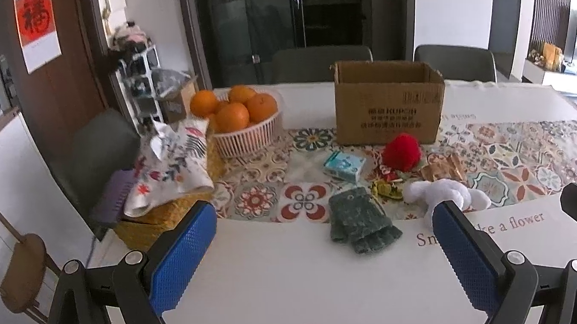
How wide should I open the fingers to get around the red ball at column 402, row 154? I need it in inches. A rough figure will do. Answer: 3 inches
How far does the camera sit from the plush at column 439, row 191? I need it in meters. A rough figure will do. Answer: 0.39 meters
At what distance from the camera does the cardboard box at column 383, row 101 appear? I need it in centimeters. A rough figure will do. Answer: 52 centimeters
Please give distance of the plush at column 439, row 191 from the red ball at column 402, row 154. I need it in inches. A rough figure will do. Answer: 4 inches
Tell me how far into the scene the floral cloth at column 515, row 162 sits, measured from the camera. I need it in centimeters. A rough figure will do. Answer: 49 centimeters
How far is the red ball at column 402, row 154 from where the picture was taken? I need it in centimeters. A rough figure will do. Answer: 47 centimeters
